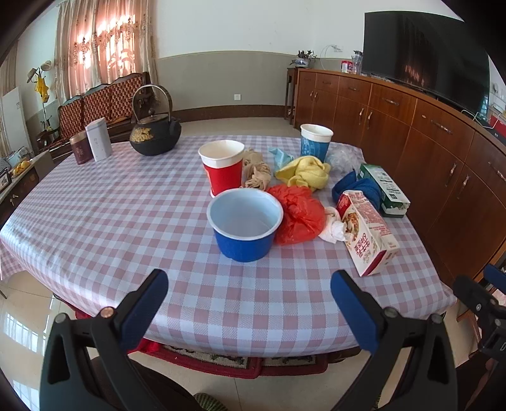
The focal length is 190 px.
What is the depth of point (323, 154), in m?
0.363
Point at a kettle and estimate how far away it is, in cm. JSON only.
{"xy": [155, 134], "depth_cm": 40.7}
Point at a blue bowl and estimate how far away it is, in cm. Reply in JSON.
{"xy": [245, 218], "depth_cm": 26.5}
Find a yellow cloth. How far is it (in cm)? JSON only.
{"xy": [304, 171], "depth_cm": 30.3}
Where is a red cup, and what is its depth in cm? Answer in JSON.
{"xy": [224, 179], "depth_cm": 27.4}
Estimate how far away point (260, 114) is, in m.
2.476
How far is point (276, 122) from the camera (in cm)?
233.8
